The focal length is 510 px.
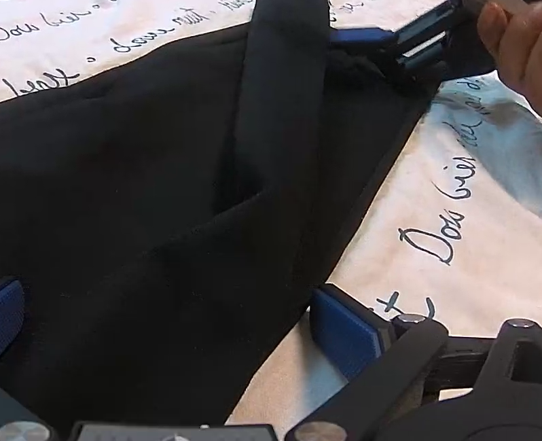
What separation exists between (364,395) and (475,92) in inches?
10.29

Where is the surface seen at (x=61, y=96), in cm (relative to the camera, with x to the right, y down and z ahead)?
(-9.0, -5.4, 20.3)

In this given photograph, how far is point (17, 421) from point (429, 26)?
27.0cm

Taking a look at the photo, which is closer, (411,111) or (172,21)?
(411,111)

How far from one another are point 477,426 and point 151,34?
266mm

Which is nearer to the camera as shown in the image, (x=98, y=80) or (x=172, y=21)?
(x=98, y=80)

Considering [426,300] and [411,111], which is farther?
[411,111]

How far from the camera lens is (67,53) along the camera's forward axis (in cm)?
23.9

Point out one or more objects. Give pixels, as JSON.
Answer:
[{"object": "black fabric", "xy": [282, 67]}]

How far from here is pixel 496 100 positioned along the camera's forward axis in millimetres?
286

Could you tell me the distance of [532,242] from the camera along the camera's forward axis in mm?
181

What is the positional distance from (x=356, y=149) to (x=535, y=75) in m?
0.104

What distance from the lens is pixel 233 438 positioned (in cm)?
6.3

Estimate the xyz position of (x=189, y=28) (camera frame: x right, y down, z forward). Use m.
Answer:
(-0.047, -0.116, 0.289)

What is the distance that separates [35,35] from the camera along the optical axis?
248mm

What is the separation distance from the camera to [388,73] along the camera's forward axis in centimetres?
27.1

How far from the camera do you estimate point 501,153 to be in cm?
23.3

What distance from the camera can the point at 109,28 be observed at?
10.60 inches
